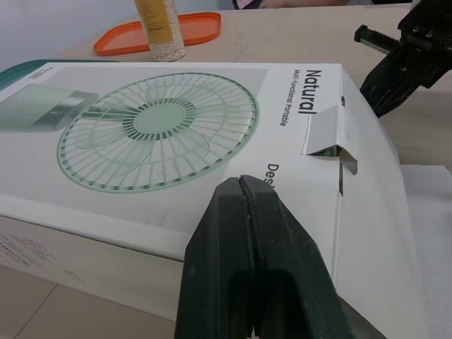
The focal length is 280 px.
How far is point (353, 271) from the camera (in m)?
0.09
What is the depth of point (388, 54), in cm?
22.7
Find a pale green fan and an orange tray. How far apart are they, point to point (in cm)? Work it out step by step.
Pale green fan: at (157, 133), depth ≈ 15.2 cm
Orange tray: at (200, 27), depth ≈ 57.8 cm
Difference in the image plane ≈ 27.6 cm
Depth difference = 57.8 − 15.2 = 42.6 cm
Straight-line distance = √(difference in the image plane² + depth difference²) = √(27.6² + 42.6²) = 50.8 cm
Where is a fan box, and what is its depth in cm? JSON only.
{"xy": [118, 151], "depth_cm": 14.6}
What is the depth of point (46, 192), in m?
0.13
